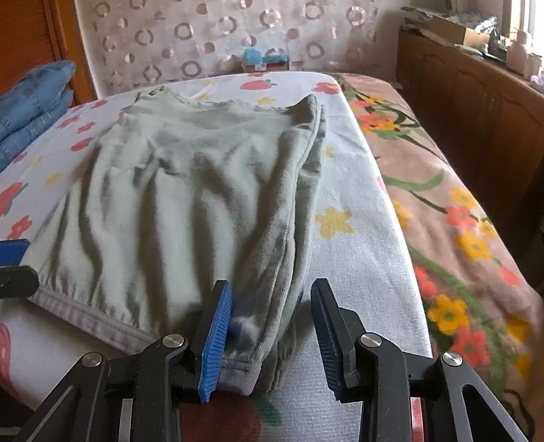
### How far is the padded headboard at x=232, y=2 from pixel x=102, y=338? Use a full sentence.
The distance of the padded headboard at x=232, y=2 from pixel x=102, y=338 is about 213.9 cm.

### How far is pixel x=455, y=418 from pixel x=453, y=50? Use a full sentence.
The distance of pixel x=455, y=418 from pixel x=453, y=50 is about 168.0 cm.

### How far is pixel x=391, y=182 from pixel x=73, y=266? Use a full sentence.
The distance of pixel x=391, y=182 from pixel x=73, y=266 is about 63.0 cm.

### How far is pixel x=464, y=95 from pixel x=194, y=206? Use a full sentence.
The distance of pixel x=464, y=95 from pixel x=194, y=206 is about 152.5 cm.

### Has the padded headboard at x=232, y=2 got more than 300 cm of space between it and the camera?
no

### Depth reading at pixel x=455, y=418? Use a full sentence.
From where the picture was taken, pixel x=455, y=418 is about 4.3 cm away.

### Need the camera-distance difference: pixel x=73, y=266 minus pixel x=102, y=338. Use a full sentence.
Depth-wise, pixel x=73, y=266 exceeds pixel x=102, y=338 by 3.0 cm.

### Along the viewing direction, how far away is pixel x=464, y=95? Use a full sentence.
The image puts pixel x=464, y=95 at a depth of 107.2 cm.

